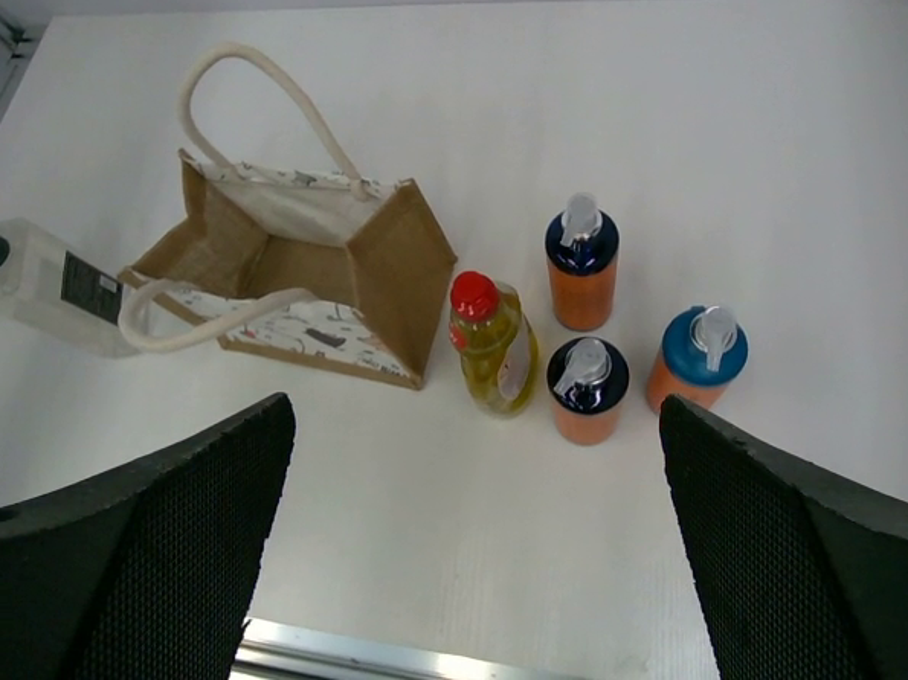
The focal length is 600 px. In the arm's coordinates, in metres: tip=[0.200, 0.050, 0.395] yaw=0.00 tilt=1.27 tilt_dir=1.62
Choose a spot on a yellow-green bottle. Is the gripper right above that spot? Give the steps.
Yellow-green bottle: pixel (490, 330)
Going straight down, the gripper lands at: (543, 520)
Offset right in the image ≈ -0.024 m
Offset up in the image ≈ 0.106 m
Image right, in the arm's axes = (cos(yaw), sin(yaw)) = (cos(0.00), sin(0.00)) = (1.000, 0.000)
Image up, in the arm's axes = (-sin(yaw), cos(yaw)) = (0.000, 1.000)
Move = offset right * image right + offset up * image up = -0.024 * (1.000, 0.000) + 0.106 * (0.000, 1.000) = (-0.024, 0.106) m
Goal = tip + move = (0.200, 0.050) + (-0.024, 0.106) = (0.176, 0.156) m
Distance to move = sqrt((-0.024)^2 + 0.106^2) = 0.109 m
Lined up (within 0.02 m)? 0.109 >= 0.02, so no
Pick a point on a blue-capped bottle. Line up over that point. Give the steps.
Blue-capped bottle: pixel (704, 351)
Going straight down, the gripper lands at: (543, 520)
Offset right in the image ≈ 0.112 m
Offset up in the image ≈ 0.091 m
Image right, in the arm's axes = (cos(yaw), sin(yaw)) = (cos(0.00), sin(0.00)) = (1.000, 0.000)
Image up, in the arm's axes = (-sin(yaw), cos(yaw)) = (0.000, 1.000)
Move = offset right * image right + offset up * image up = 0.112 * (1.000, 0.000) + 0.091 * (0.000, 1.000) = (0.112, 0.091) m
Goal = tip + move = (0.200, 0.050) + (0.112, 0.091) = (0.312, 0.141) m
Distance to move = sqrt(0.112^2 + 0.091^2) = 0.144 m
Lined up before moving (within 0.02 m)? 0.144 >= 0.02, so no
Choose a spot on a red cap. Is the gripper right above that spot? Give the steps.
Red cap: pixel (473, 291)
Going straight down, the gripper lands at: (543, 520)
Offset right in the image ≈ -0.030 m
Offset up in the image ≈ 0.118 m
Image right, in the arm's axes = (cos(yaw), sin(yaw)) = (cos(0.00), sin(0.00)) = (1.000, 0.000)
Image up, in the arm's axes = (-sin(yaw), cos(yaw)) = (0.000, 1.000)
Move = offset right * image right + offset up * image up = -0.030 * (1.000, 0.000) + 0.118 * (0.000, 1.000) = (-0.030, 0.118) m
Goal = tip + move = (0.200, 0.050) + (-0.030, 0.118) = (0.170, 0.168) m
Distance to move = sqrt((-0.030)^2 + 0.118^2) = 0.122 m
Lined up (within 0.02 m)? 0.122 >= 0.02, so no
